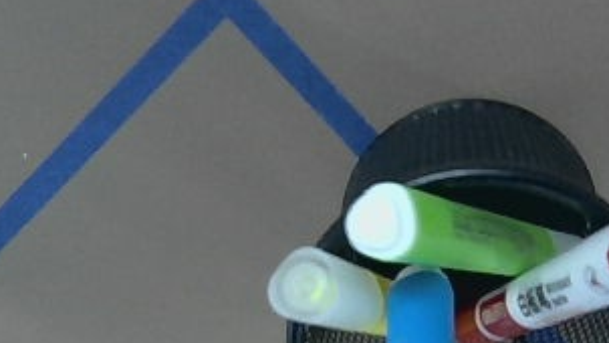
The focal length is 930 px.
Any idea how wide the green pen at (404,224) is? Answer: 14 millimetres.
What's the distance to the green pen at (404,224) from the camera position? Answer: 186 millimetres.
